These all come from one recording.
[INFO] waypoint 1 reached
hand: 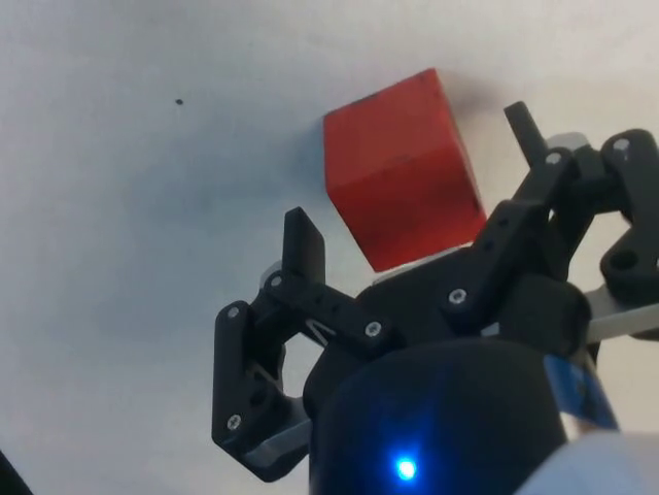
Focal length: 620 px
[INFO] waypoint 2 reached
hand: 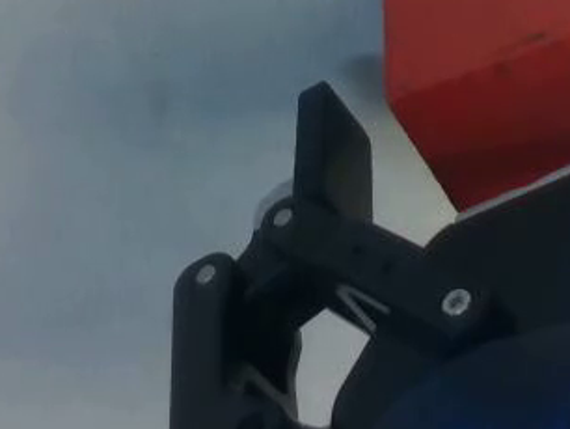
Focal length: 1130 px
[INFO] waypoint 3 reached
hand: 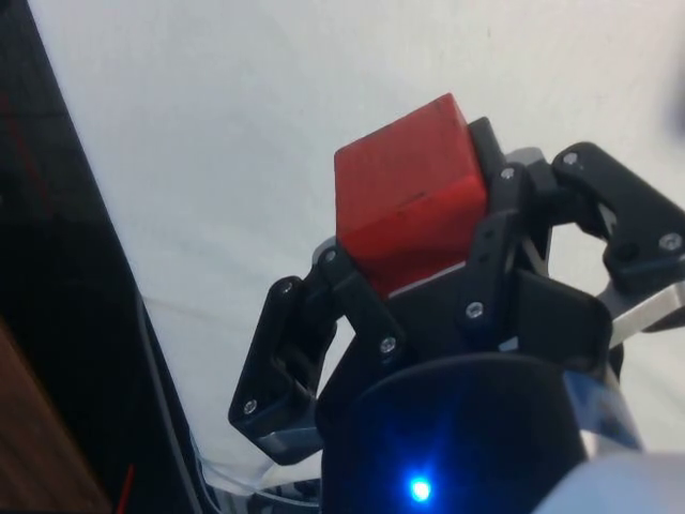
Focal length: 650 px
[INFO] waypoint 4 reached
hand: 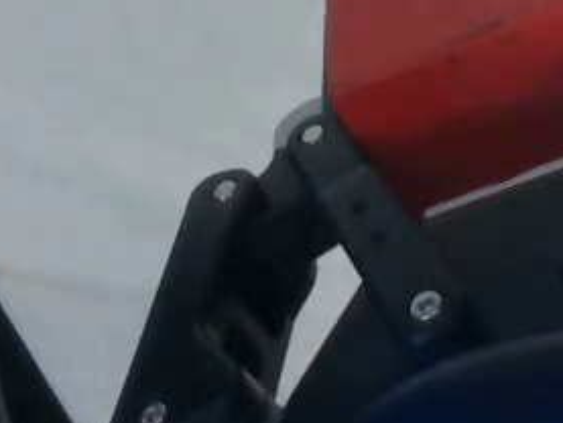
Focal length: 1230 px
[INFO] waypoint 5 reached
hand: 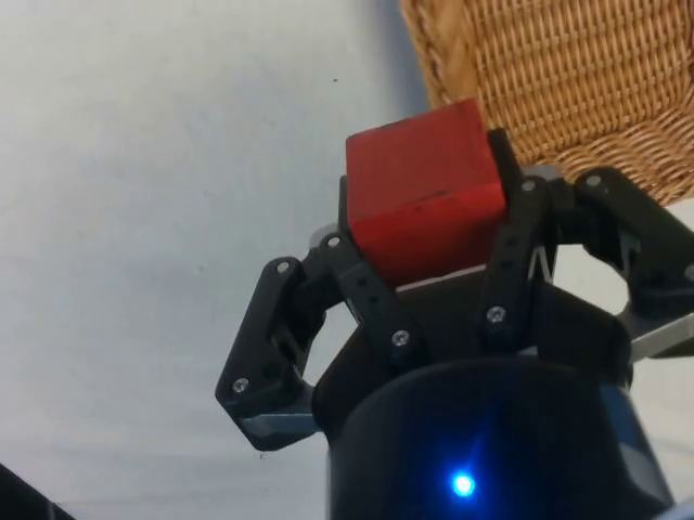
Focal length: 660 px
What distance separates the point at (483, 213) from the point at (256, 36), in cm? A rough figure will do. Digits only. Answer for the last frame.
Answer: 27
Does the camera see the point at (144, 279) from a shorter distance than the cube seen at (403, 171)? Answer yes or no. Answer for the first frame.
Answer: No
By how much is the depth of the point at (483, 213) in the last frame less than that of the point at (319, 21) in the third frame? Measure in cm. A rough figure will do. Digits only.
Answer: 30
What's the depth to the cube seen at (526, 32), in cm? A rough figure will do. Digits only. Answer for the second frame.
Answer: 20
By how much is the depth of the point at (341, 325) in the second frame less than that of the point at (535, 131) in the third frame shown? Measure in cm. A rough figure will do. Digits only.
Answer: 19
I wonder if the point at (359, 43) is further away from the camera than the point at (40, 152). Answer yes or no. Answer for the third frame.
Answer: No
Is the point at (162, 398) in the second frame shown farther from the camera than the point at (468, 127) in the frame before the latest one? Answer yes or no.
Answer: Yes
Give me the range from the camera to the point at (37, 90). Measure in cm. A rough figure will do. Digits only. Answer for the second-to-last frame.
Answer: 62
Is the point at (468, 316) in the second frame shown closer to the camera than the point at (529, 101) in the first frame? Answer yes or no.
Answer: Yes
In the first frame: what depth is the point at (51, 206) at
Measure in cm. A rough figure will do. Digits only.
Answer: 29
